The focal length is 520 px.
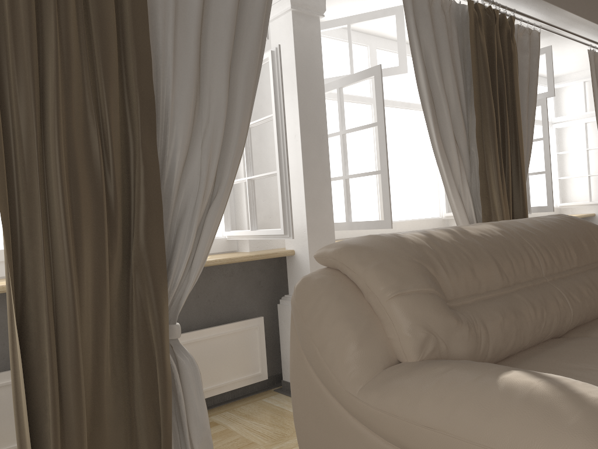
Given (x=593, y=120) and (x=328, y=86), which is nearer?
(x=328, y=86)

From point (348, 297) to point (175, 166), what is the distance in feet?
2.69

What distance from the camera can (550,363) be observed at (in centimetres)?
160

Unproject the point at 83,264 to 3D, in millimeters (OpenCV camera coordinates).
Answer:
(-674, 125, 1619)

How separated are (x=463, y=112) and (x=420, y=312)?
6.46 feet

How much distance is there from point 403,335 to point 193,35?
4.39 feet

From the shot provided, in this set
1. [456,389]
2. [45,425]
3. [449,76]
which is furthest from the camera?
[449,76]

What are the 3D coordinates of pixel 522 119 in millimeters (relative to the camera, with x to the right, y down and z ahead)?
(1534, -718, 3548)

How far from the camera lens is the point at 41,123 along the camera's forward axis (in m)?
1.60

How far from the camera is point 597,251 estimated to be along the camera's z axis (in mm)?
2449

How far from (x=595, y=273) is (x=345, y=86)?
169 cm

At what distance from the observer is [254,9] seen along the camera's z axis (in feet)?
7.11

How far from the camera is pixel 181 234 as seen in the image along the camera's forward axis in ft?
6.33

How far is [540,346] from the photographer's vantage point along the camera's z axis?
184 cm

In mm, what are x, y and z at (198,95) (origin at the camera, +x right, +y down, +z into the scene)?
(-389, -500, 2012)

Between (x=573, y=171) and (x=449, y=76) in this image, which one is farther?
(x=573, y=171)

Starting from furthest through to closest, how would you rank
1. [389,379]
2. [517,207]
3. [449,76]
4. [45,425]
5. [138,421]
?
[517,207]
[449,76]
[138,421]
[45,425]
[389,379]

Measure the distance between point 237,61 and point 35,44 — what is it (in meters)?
0.81

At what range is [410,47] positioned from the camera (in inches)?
111

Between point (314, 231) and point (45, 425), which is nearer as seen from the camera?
point (45, 425)

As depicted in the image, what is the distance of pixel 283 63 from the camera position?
2844mm

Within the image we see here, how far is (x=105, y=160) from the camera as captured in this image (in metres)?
1.71

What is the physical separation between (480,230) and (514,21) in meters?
2.04
